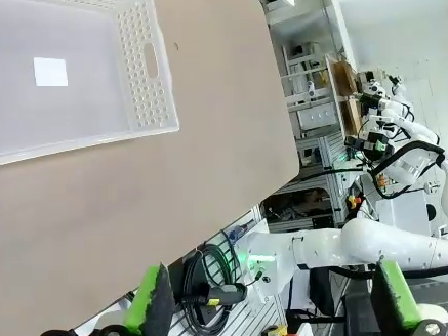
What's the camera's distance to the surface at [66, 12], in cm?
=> 43.5 cm.
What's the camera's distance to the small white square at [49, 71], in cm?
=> 40.8 cm.
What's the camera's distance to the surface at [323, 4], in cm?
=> 374.0 cm.
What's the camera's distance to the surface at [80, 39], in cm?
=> 45.7 cm.
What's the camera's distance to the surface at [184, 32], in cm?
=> 68.5 cm.
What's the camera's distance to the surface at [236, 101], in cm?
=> 83.9 cm.
